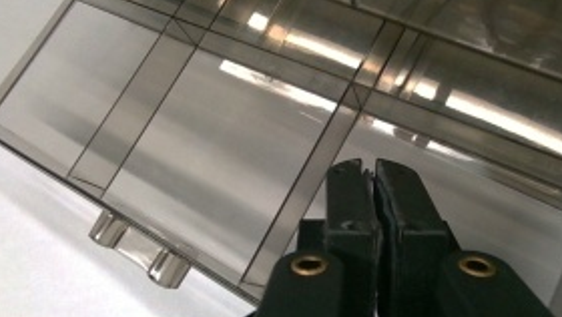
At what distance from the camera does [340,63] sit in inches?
7.54

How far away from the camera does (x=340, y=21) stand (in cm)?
20.1

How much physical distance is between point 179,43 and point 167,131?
50 mm

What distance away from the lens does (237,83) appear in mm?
203

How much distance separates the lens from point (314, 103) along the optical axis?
0.188 meters

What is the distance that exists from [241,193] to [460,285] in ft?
0.414

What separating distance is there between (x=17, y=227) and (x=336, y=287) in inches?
7.47

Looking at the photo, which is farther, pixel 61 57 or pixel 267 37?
pixel 61 57

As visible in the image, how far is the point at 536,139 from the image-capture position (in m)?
0.152

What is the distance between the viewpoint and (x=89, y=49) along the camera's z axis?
0.790 feet

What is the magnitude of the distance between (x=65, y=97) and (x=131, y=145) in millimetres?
53

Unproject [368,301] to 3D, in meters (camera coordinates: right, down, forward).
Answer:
(0.015, 0.024, 0.072)

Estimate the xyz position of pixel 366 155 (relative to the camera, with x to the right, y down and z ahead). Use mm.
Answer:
(34, -1, 171)

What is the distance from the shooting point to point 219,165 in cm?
18.8

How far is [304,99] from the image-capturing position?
7.49 inches

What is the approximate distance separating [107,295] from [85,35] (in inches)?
5.66

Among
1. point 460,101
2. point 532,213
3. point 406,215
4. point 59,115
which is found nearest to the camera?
point 406,215

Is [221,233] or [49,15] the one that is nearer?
[221,233]

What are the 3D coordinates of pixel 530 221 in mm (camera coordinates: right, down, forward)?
(86, 22, 143)

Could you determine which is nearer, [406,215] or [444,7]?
[406,215]

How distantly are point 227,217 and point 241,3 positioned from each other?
111 millimetres

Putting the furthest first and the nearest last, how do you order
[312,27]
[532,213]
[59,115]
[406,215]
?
[59,115], [312,27], [532,213], [406,215]

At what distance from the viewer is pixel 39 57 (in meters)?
0.249
